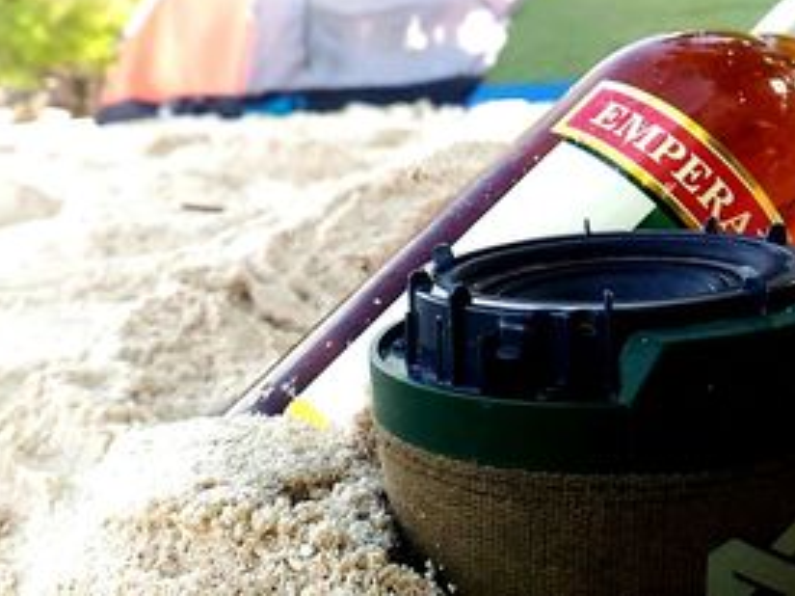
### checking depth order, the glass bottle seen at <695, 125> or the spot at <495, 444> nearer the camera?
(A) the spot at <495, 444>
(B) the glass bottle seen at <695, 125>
(A)

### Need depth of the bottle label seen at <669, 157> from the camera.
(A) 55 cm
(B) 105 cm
(A)

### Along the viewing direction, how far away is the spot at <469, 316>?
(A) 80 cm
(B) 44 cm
(B)

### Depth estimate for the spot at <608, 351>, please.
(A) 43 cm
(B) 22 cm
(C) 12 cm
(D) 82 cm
(A)

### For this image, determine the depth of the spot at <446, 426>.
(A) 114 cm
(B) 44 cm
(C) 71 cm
(B)

